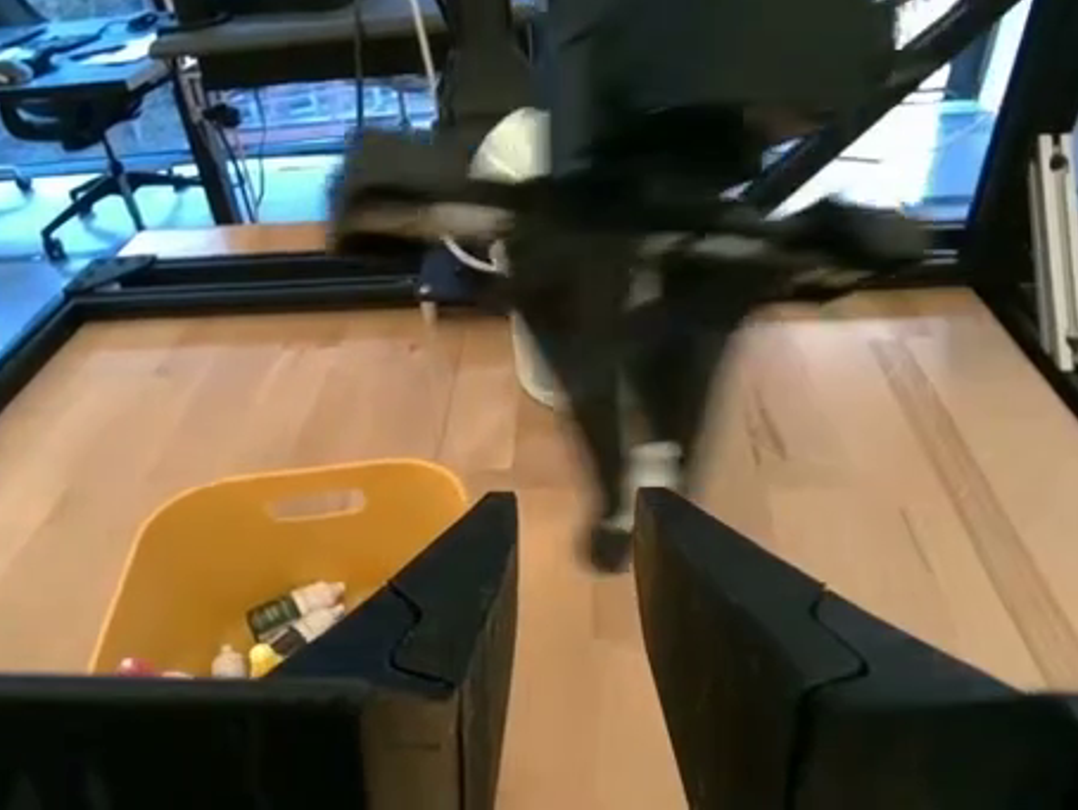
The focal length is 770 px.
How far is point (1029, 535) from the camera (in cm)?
38.9
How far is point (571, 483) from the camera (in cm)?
45.4
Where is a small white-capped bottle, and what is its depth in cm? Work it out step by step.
Position in the image: (321, 595)
Edges: (250, 627), (342, 584)
Apparent span = √((342 - 250)² + (627 - 584)²) = 102 px
Physical span ≈ 4.8 cm
Distance = focal length · physical span / apparent span = 770 · 4.8 / 102 = 36.2 cm
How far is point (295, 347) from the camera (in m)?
0.61
